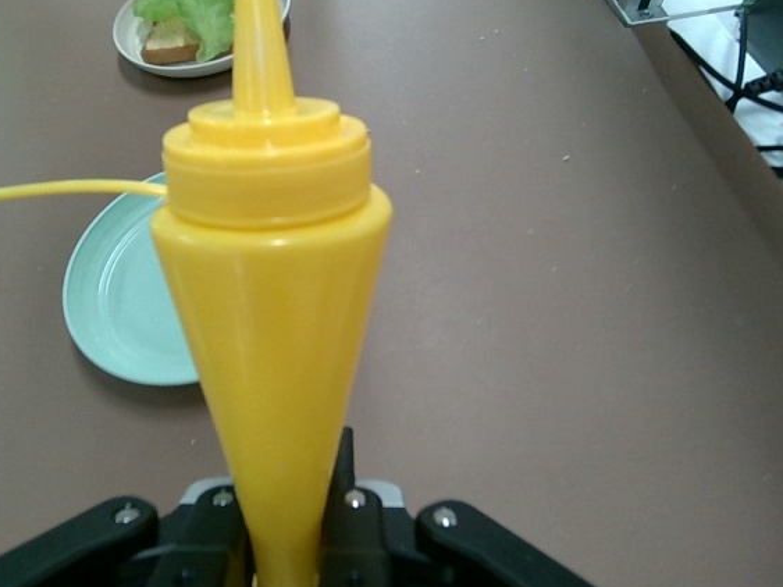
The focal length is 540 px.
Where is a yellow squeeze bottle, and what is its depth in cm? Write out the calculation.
Position in the image: (271, 223)
Edges: (154, 244), (375, 280)
Span in the image = sqrt((375 - 154)^2 + (280 - 244)^2) = 224 px
Actual span ≈ 3.7 cm
Depth = focal length * actual span / span in the image = 540 * 3.7 / 224 = 8.9 cm
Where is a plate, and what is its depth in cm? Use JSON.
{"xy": [123, 323], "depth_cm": 40.1}
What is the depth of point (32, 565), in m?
0.096
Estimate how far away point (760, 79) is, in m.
0.462
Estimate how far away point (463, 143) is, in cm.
47.6
